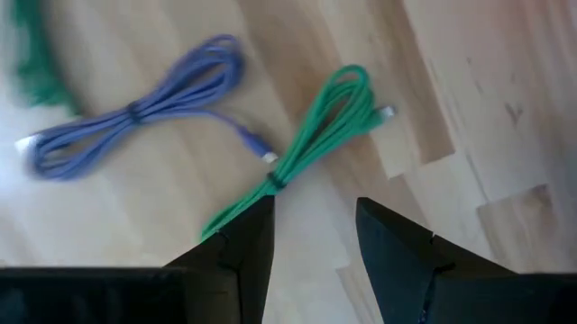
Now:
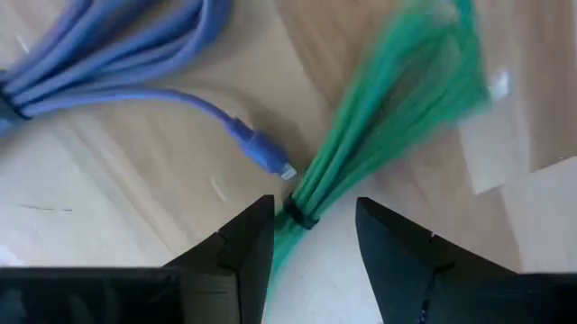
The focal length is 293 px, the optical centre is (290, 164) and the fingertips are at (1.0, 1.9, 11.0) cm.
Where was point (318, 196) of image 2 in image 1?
[288, 166]
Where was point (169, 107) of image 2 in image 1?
[207, 121]
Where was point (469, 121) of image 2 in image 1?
[376, 132]
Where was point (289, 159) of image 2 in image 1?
[271, 149]
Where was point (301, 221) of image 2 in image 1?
[276, 184]
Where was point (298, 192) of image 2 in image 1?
[276, 167]
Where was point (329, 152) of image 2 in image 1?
[298, 137]
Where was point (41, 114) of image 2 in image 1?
[148, 122]
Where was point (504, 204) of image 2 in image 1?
[408, 186]
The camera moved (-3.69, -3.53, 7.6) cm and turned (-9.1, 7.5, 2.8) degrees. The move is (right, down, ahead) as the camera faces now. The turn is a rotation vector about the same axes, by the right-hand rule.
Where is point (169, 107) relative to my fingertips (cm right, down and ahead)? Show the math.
In image 1: (207, 121)
Lens distortion: small
Without the rotation = (207, 121) rotated by (9.1, -7.5, -2.8) degrees = (156, 74)
Disparity in y = 74 - 107 = -33 px
Pixels from centre = 74 - 164 = -90 px
Depth = (focal length * move down - pixels from centre * move ahead) / disparity = (293 * (-3.53) - (-90) * 7.6) / (-33) = (-1034.29 - (-684)) / (-33) = -350.29 / (-33) = 10.6 cm
Right of the camera = (x - centre x) * depth / focal length = (169 - 290) * 10.6 / 293 = -4.4 cm
Down from the camera = (y - centre y) * depth / focal length = (107 - 164) * 10.6 / 293 = -2.1 cm
Offset = (right, down, depth) - fingertips = (-4.4, -2.1, 10.6) - (1.0, 1.9, 11.0) = (-5.4, -4.0, -0.4) cm
If I closed now, would that point be between the fingertips? no
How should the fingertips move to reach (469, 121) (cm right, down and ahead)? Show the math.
In image 1: (376, 132)
Lens distortion: small
Without the rotation = (376, 132) rotated by (9.1, -7.5, -2.8) degrees = (335, 82)
Disparity in x = 335 - 469 = -134 px
Pixels from centre = 335 - 290 = 45 px
Depth = (focal length * move right - pixels from centre * move ahead) / disparity = (293 * (-3.69) - 45 * 7.6) / (-134) = (-1081.17 - 342) / (-134) = -1423.17 / (-134) = 10.6 cm
Right of the camera = (x - centre x) * depth / focal length = (469 - 290) * 10.6 / 293 = 6.5 cm
Down from the camera = (y - centre y) * depth / focal length = (121 - 164) * 10.6 / 293 = -1.6 cm
Offset = (right, down, depth) - fingertips = (6.5, -1.6, 10.6) - (1.0, 1.9, 11.0) = (5.5, -3.5, -0.4) cm
If I closed now, would that point be between the fingertips? no
